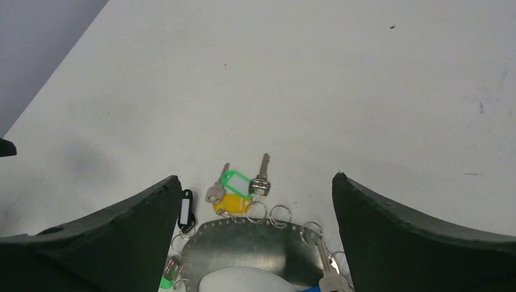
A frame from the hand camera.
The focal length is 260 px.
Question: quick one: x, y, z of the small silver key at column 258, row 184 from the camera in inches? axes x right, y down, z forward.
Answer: (0.0, 1.6, 11.9)

